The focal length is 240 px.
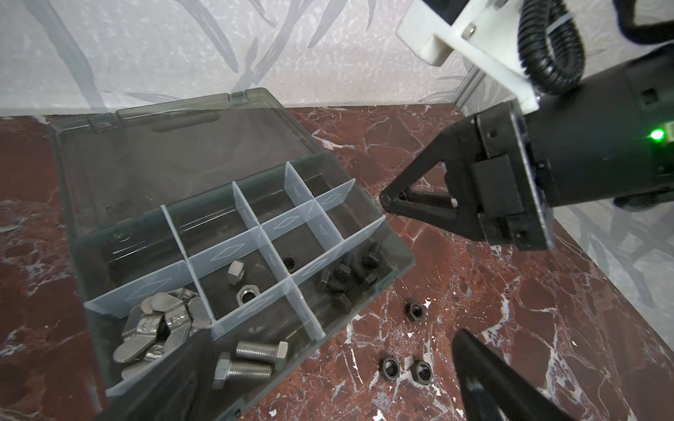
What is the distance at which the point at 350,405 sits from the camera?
0.793 feet

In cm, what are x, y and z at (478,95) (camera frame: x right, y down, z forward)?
(39.2, -29.3, 64.8)

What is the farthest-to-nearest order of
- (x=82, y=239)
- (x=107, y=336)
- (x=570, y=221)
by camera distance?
(x=570, y=221) → (x=82, y=239) → (x=107, y=336)

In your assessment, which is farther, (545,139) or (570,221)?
(570,221)

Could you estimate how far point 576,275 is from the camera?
0.431m

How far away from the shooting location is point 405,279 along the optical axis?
335 millimetres

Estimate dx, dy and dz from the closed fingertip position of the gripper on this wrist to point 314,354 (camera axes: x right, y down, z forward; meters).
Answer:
(-0.022, 0.096, 0.163)

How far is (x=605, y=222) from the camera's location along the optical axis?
0.485 meters

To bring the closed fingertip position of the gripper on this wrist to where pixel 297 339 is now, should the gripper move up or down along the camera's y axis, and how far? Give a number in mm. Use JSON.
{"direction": "down", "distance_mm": 82}

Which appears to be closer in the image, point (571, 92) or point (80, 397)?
point (571, 92)

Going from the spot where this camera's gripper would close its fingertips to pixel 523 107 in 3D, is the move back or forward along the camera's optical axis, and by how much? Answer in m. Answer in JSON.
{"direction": "forward", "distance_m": 0.020}

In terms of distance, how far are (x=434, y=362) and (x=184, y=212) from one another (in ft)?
1.104

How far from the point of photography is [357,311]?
0.801 ft

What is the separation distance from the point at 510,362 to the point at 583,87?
1.100 ft

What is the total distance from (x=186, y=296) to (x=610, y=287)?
692 millimetres

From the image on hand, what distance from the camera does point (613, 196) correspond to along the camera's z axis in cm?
10.9

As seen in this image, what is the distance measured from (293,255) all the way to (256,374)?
125mm

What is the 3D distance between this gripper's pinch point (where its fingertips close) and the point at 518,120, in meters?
0.120

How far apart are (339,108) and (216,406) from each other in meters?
0.483

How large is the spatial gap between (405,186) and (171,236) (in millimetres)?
267

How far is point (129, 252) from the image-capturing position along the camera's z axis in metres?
0.256

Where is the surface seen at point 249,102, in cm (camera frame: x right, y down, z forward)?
(-15.7, -18.0, 42.9)

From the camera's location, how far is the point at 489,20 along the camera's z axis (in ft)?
0.402

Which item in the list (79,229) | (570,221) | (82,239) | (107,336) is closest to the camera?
(107,336)

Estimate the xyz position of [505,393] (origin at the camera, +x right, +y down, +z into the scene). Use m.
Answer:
(0.048, 0.048, 0.066)

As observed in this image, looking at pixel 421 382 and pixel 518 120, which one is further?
pixel 421 382

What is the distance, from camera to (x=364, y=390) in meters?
0.252
